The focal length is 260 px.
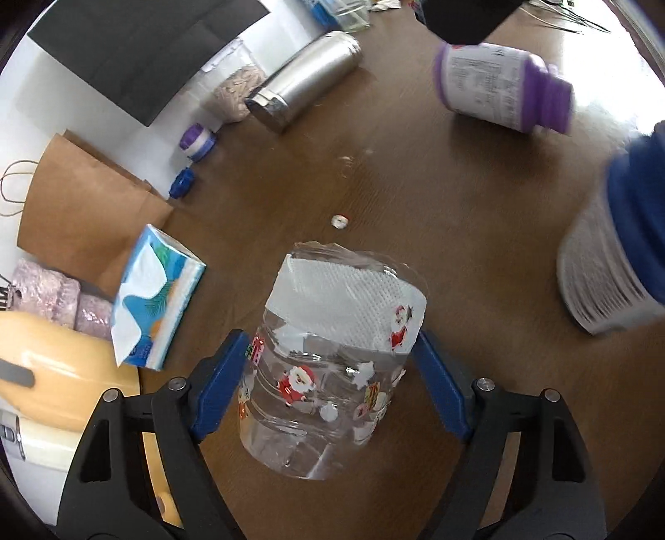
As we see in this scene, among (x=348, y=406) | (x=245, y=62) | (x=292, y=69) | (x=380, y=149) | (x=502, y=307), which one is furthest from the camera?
(x=245, y=62)

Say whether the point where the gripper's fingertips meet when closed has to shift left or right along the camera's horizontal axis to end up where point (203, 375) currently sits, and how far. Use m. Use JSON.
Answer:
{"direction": "left", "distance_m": 0.045}

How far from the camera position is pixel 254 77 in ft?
1.050

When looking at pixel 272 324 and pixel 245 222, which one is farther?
pixel 245 222

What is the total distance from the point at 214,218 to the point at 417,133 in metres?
0.227

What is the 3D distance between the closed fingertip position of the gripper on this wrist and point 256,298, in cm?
8.4

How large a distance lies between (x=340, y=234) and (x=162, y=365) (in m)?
0.237

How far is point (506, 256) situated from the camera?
0.118 m

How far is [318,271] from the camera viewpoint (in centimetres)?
9.0

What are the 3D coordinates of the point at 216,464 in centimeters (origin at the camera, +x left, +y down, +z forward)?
(9.5, 16.6, 14.9)

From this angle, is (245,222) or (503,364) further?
(245,222)

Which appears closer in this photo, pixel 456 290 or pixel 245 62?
pixel 456 290

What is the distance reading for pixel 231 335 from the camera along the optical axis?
10.4cm

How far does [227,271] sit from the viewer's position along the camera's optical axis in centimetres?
22.0

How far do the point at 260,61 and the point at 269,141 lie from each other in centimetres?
30.6

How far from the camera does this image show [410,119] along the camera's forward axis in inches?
7.38

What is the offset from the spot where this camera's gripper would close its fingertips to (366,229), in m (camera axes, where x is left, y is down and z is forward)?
(-0.024, -0.058, 0.037)

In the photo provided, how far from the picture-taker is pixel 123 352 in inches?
6.50

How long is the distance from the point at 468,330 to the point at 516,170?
11.1cm

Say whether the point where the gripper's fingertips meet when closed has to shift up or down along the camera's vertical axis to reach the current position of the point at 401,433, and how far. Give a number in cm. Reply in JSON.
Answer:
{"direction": "down", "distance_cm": 5.3}

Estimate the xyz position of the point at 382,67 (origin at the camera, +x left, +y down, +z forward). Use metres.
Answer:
(-0.065, -0.246, 0.244)

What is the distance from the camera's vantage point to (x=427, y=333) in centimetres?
10.5

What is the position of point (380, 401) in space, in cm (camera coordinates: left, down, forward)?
(-1.9, 5.2, 8.7)

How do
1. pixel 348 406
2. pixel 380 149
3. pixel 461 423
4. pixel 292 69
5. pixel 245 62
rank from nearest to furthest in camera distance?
pixel 461 423 → pixel 348 406 → pixel 380 149 → pixel 292 69 → pixel 245 62

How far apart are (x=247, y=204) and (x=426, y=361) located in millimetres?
217

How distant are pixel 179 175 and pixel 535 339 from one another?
1.549ft

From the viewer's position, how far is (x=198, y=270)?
23.0cm
